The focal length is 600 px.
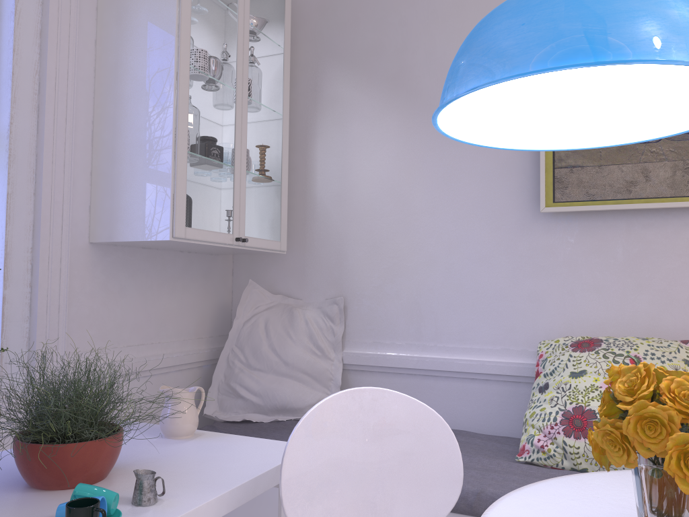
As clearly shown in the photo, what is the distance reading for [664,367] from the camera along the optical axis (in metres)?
2.02

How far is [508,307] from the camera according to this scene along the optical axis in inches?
99.8

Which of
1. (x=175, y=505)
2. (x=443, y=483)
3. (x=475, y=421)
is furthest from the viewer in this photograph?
(x=475, y=421)

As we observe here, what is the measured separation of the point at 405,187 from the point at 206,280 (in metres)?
1.06

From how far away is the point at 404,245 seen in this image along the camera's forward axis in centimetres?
274

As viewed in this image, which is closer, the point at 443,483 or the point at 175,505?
the point at 175,505

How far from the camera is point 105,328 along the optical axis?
233cm

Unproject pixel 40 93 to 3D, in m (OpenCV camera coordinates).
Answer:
(-1.07, -0.58, 2.10)

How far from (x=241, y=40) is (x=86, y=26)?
60 centimetres

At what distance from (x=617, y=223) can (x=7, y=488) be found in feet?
7.27

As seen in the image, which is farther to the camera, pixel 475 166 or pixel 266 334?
pixel 266 334

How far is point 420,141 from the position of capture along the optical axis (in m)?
2.73

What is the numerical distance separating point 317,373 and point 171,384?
25.7 inches

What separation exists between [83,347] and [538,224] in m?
1.87

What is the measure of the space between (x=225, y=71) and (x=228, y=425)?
1.47m

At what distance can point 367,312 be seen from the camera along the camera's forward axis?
2.79m

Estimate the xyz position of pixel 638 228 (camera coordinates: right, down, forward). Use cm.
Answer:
(116, -12, 235)

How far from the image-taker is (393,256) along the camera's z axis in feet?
9.04

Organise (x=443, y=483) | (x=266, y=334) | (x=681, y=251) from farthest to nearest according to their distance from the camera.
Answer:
(x=266, y=334), (x=681, y=251), (x=443, y=483)

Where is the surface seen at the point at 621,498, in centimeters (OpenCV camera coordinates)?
(60, 52, 129)

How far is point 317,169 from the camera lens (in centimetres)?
294

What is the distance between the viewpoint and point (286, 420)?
2.62 metres

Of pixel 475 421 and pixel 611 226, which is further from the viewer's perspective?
pixel 475 421
